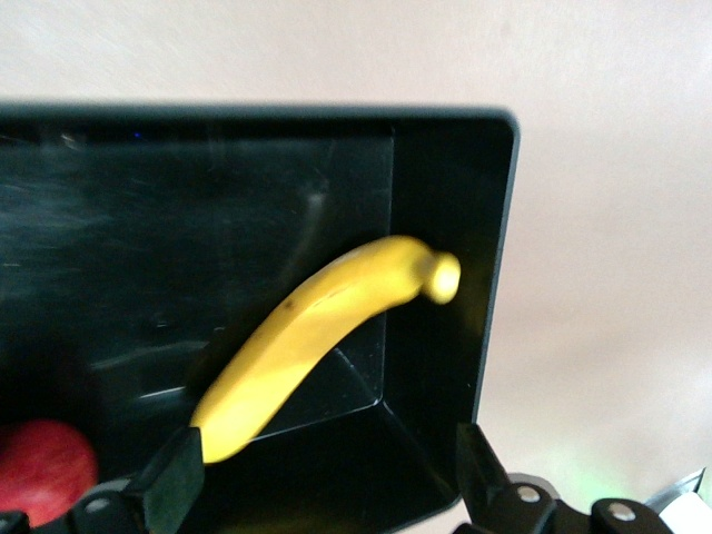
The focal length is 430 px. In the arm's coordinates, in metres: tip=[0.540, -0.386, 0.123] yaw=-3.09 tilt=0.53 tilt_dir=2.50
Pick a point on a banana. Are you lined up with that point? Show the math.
Banana: pixel (382, 275)
Where the gripper would land: (258, 296)
Error right in the picture ≈ 0.062 m
Error up in the picture ≈ 0.022 m
Picture right, in the arm's axes = (cos(yaw), sin(yaw)) = (cos(-3.09), sin(-3.09)) = (-0.999, -0.052)
Picture up, in the arm's axes = (-sin(yaw), cos(yaw)) = (0.052, -0.999)
Move = error right × picture right + error up × picture up = 0.062 × (-0.999, -0.052) + 0.022 × (0.052, -0.999) = (-0.061, -0.025) m
Target = tip + move = (0.540, -0.386) + (-0.061, -0.025) = (0.479, -0.411) m
Length of the move = √((-0.061)² + (-0.025)²) = 0.066 m
Lined up (within 0.02 m)? 0.066 ≥ 0.02, so no
